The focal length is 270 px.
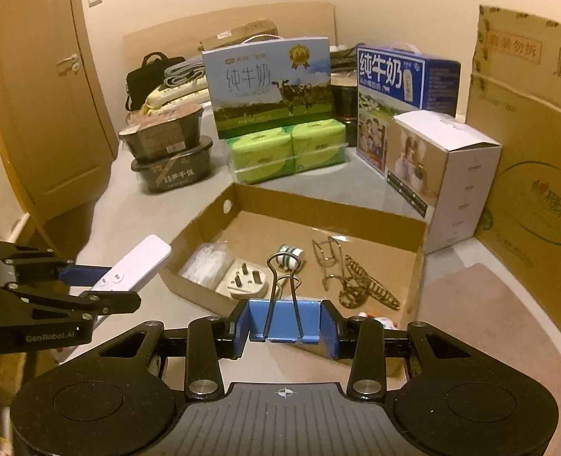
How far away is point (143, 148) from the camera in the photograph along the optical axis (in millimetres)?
563

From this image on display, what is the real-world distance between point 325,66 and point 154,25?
1.30 m

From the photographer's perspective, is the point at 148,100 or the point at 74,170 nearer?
the point at 148,100

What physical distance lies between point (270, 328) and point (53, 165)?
6.761 ft

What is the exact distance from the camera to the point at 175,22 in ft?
3.91

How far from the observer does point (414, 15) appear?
90.1 cm

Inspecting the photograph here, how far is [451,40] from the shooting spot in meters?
0.79

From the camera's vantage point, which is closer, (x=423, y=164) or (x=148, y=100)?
(x=423, y=164)

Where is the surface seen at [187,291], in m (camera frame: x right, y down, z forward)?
(-0.127, 0.085, 0.358)

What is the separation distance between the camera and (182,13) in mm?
1188

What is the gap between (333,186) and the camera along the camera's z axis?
1.885 ft

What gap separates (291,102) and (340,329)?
58.2cm

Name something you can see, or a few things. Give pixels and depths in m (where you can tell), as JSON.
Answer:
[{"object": "wooden door", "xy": [47, 93]}, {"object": "white plug", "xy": [245, 282], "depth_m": 0.364}, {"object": "small green-striped roll", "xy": [290, 262], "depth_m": 0.395}, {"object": "blue binder clip", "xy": [286, 323], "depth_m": 0.133}]

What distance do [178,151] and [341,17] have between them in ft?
5.14

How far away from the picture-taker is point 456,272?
368mm

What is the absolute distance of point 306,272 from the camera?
40.6cm

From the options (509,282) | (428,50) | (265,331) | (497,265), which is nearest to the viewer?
(265,331)

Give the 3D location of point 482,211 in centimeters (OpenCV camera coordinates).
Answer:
(34.7, -3.1, 38.9)
